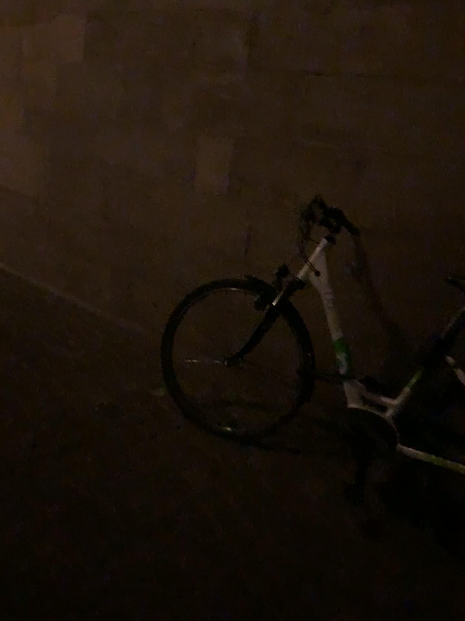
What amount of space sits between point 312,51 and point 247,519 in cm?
195

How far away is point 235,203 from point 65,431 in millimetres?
1354

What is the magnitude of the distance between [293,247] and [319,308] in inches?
12.6

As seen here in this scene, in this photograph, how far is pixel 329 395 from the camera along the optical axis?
2.49 m

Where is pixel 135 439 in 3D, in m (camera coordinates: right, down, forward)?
(-0.41, 0.58, 2.20)

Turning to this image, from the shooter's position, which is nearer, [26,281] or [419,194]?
[419,194]

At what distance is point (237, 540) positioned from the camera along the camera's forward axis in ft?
5.67

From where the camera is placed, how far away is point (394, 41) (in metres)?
2.06

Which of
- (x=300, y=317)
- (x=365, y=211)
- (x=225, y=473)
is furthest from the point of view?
(x=300, y=317)

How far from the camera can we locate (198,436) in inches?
89.1

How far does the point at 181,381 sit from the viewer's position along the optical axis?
9.00 feet

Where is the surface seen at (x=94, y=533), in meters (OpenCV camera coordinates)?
(-0.45, 0.75, 1.68)

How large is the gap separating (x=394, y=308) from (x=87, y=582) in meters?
1.56

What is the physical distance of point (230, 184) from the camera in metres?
2.63

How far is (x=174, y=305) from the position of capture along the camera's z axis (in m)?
3.00

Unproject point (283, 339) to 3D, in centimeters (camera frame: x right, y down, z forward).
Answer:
(26, 18, 263)

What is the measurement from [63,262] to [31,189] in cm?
59

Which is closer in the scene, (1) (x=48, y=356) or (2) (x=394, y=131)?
(2) (x=394, y=131)

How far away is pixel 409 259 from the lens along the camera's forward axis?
2152mm

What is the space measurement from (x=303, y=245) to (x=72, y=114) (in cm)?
184

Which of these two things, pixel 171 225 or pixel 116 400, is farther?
pixel 171 225

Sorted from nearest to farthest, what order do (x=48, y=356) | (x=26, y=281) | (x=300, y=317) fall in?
(x=300, y=317) → (x=48, y=356) → (x=26, y=281)

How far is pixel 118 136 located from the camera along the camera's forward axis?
10.0 feet
